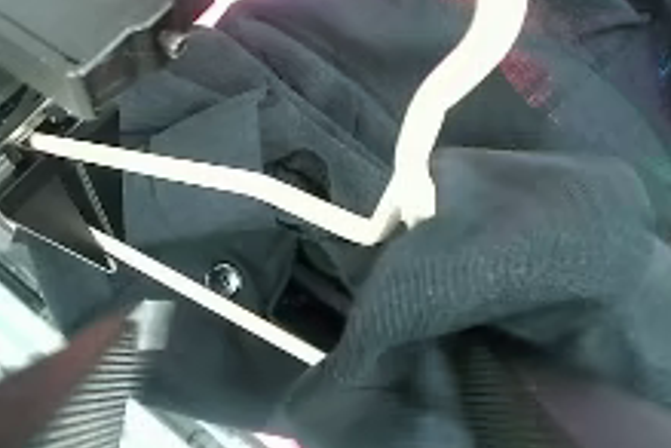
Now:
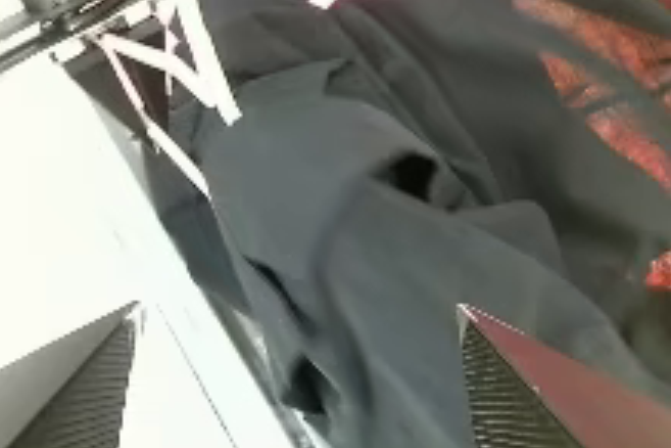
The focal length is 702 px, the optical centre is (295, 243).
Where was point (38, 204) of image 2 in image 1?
out of view
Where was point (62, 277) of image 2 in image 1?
out of view
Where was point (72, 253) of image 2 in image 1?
out of view
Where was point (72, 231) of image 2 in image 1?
out of view
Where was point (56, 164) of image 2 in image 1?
out of view
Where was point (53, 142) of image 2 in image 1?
out of view
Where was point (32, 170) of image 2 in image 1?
out of view
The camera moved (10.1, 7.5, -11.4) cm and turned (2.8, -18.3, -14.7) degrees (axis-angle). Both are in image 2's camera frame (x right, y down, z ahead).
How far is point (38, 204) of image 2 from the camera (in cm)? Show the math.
Match in image 1: out of view, so can't triangulate
Depth by eye: about 63.8 cm
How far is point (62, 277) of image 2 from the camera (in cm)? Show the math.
Match in image 1: out of view, so can't triangulate
Depth by eye: about 61.2 cm
